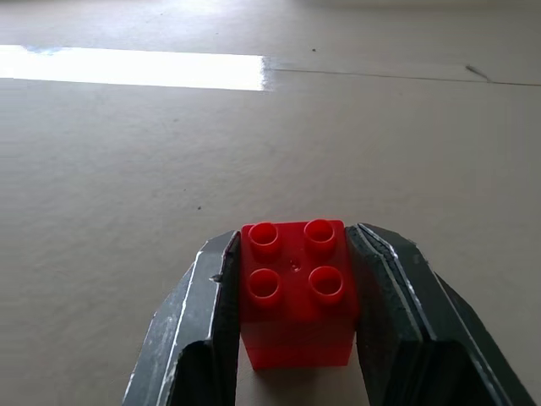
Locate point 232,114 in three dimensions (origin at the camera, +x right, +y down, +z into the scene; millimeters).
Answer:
(-21, -56, 210)

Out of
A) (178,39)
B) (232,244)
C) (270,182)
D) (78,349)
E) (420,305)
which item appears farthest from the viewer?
(178,39)

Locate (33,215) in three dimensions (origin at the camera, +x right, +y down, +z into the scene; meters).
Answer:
(-0.107, 0.005, 0.153)

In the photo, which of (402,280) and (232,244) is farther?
(232,244)

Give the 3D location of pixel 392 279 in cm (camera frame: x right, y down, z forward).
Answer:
(2.5, 1.5, 6.6)

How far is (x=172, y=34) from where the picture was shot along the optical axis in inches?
12.21

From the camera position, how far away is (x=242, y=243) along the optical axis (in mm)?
94

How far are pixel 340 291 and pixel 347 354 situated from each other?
30mm

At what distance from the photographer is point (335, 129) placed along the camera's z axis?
19.7 centimetres

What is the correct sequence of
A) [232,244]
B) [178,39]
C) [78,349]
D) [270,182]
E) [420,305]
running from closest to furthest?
[420,305]
[232,244]
[78,349]
[270,182]
[178,39]

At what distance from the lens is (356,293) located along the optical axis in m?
0.082

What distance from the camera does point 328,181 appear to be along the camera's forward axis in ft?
0.544

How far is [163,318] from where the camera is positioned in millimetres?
63

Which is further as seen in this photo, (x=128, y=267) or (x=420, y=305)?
(x=128, y=267)

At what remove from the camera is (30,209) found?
156 millimetres

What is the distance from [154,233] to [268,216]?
0.050m

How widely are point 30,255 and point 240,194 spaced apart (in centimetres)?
9.1

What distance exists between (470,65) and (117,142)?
0.859 ft

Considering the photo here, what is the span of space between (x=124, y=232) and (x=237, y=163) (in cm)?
6.5

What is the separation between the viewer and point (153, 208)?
0.508 feet

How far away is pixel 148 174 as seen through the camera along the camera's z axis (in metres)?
0.172

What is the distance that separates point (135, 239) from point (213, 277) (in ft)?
0.274
